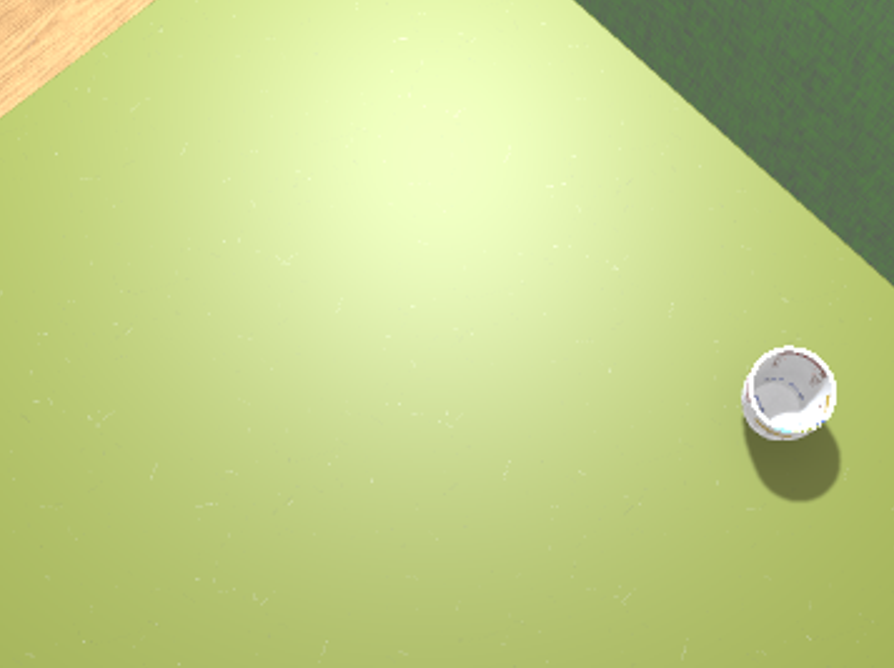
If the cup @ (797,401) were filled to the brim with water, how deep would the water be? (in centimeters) 6.6
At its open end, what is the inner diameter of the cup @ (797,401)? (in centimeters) 6.3
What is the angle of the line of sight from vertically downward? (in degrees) 16
